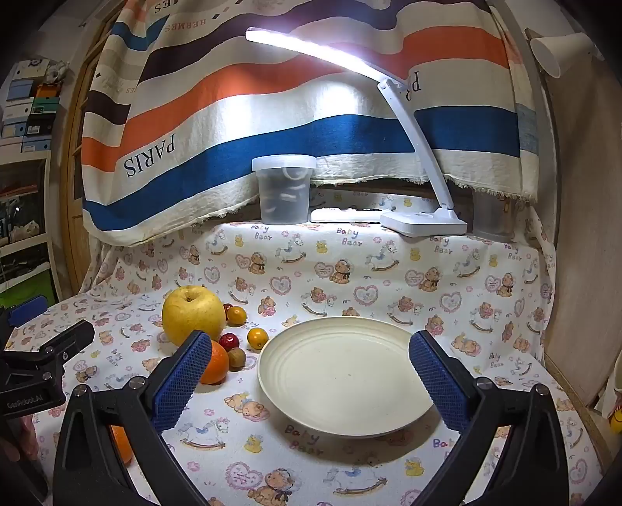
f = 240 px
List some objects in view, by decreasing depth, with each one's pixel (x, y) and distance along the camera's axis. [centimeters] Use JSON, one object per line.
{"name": "orange fruit", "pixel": [236, 315], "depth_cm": 34.2}
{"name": "clear plastic container", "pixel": [283, 180], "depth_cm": 34.1}
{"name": "white desk lamp", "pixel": [444, 221], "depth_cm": 30.9}
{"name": "orange fruit", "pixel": [257, 337], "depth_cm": 28.6}
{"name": "clear plastic container", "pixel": [494, 216], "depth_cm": 28.6}
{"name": "small red fruit", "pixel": [229, 341], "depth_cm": 27.8}
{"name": "yellow pear", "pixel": [187, 309], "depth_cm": 25.5}
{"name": "small brown fruit", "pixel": [237, 356], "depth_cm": 25.0}
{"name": "cream round plate", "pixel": [346, 376], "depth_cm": 23.8}
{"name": "orange fruit", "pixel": [216, 371], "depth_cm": 21.2}

